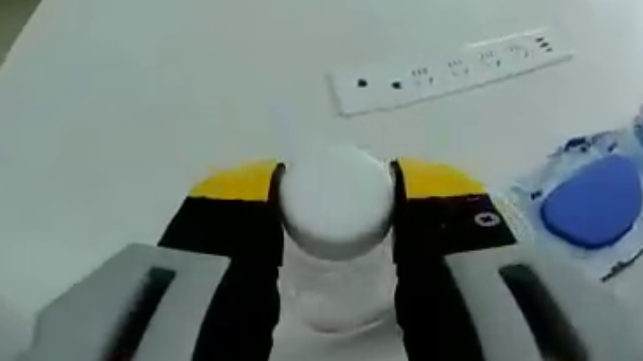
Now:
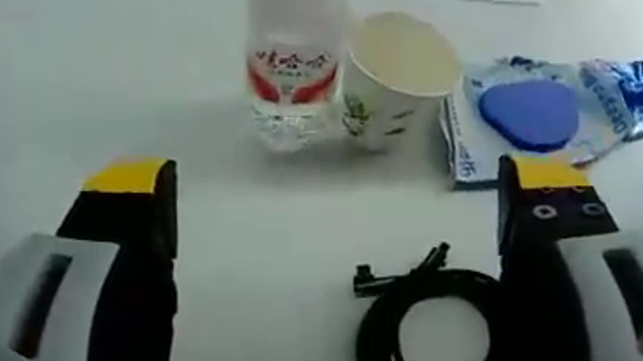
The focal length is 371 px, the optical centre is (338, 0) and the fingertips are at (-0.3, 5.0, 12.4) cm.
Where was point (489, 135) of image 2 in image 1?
[556, 248]
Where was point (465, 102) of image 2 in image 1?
[525, 220]
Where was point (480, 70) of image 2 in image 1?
[537, 176]
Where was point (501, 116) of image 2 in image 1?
[566, 222]
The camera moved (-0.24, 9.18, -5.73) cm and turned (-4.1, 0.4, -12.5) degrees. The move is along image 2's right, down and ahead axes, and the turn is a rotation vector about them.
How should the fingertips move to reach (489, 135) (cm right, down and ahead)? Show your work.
Match in image 1: (556, 248)
Lens distortion: too large to triangulate
Depth by eye ≈ 26.3 cm
Right of the camera ≈ 12.0 cm
Down from the camera ≈ 10.8 cm
Offset = (right, down, depth) - fingertips = (12.0, 10.8, 26.3) - (-0.3, 5.0, 12.4) = (12.3, 5.8, 13.9) cm
Would the fingertips close on that exact spot? no
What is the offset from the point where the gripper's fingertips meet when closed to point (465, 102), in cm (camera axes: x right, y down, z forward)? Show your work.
Match in image 1: (525, 220)
Lens distortion: too large to triangulate
Depth by eye ≈ 28.3 cm
Right of the camera ≈ 10.4 cm
Down from the camera ≈ 8.4 cm
Offset = (right, down, depth) - fingertips = (10.4, 8.4, 28.3) - (-0.3, 5.0, 12.4) = (10.7, 3.4, 15.9) cm
Would the fingertips close on that exact spot? no
